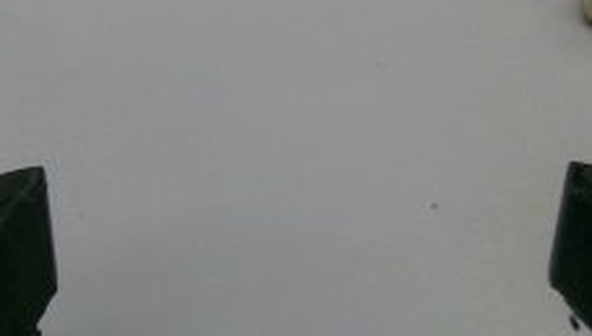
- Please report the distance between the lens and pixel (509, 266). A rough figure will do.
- About 24 centimetres
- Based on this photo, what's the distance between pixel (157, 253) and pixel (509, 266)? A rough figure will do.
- About 14 centimetres
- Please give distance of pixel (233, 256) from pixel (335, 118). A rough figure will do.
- About 11 centimetres
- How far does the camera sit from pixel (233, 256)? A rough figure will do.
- About 22 centimetres
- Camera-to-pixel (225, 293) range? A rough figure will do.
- About 21 centimetres
